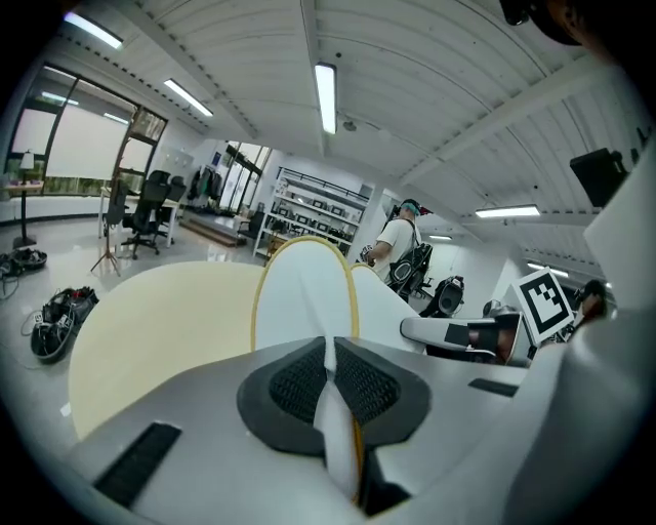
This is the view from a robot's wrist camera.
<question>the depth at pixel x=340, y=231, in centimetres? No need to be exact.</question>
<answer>Depth: 338 cm.</answer>
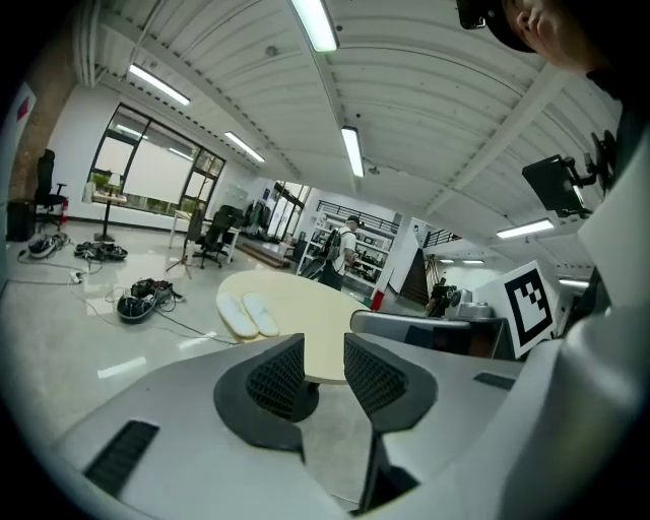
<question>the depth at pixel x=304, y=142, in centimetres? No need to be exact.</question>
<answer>Depth: 271 cm.</answer>
